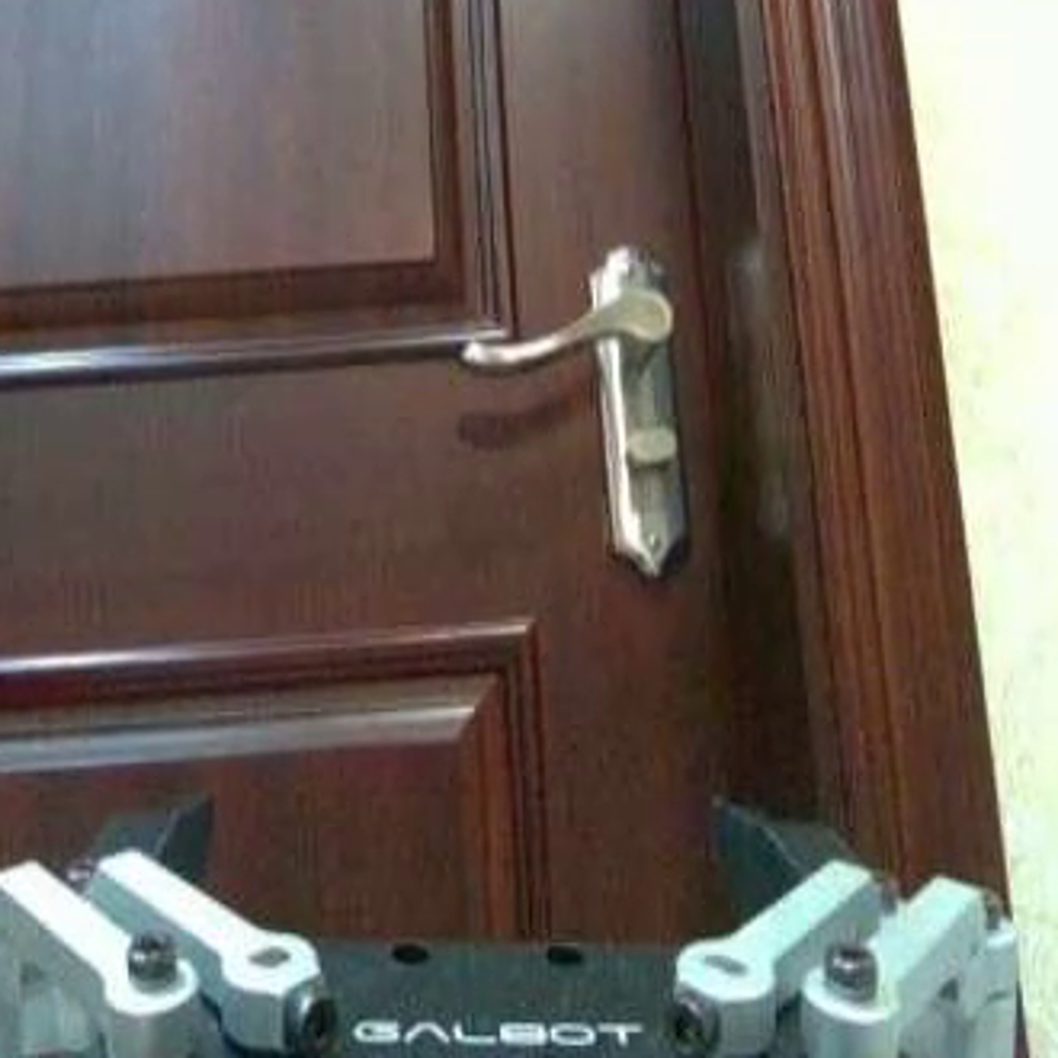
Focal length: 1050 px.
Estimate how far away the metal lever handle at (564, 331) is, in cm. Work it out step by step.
Actual size: about 11.5 cm
Edges: (464, 351), (671, 311)
Size in pixels = sqrt((671 - 464)^2 + (351 - 311)^2) = 211 px
Depth = focal length * actual size / size in pixels = 1050 * 11.5 / 211 = 57.2 cm
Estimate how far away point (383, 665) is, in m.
0.58
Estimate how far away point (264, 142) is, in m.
0.63
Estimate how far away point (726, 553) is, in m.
0.59
